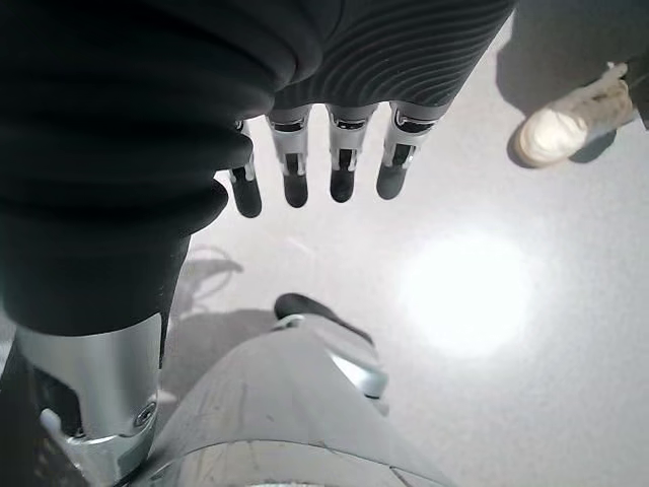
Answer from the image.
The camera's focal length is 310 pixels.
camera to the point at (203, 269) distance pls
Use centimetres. 61.2
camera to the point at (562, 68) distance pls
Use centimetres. 58.0
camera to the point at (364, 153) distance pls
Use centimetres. 60.4
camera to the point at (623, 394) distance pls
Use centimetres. 50.0
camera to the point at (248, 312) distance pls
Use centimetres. 59.2
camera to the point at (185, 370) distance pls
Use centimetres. 59.2
